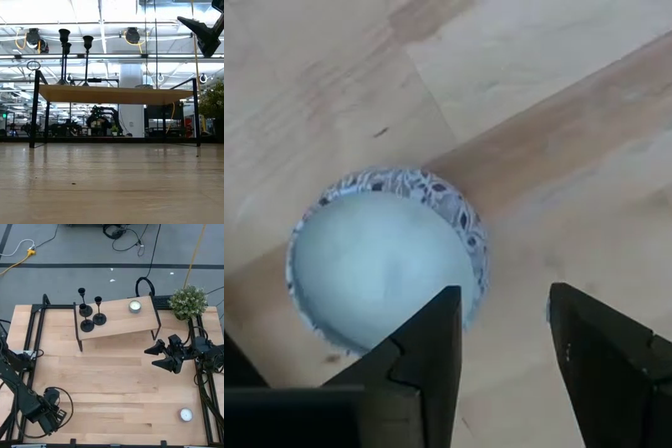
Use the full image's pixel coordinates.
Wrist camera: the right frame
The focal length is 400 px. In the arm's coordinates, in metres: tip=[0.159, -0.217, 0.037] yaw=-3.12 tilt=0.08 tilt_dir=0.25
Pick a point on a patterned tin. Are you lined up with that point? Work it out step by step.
Patterned tin: pixel (380, 260)
Spot straight below the gripper: (501, 232)
Offset right in the image ≈ -0.039 m
Offset up in the image ≈ 0.002 m
Image right, in the arm's axes = (cos(yaw), sin(yaw)) = (cos(-3.12), sin(-3.12)) = (-1.000, -0.022)
Image up, in the arm's axes = (-sin(yaw), cos(yaw)) = (0.022, -1.000)
Move = offset right · image right + offset up · image up = -0.039 · (-1.000, -0.022) + 0.002 · (0.022, -1.000) = (0.039, -0.001) m
Target = tip + move = (0.159, -0.217) + (0.039, -0.001) = (0.198, -0.218) m
Length of the move = √(0.039² + (-0.001)²) = 0.039 m
Lined up (within 0.02 m)? 0.039 ≥ 0.02, so no
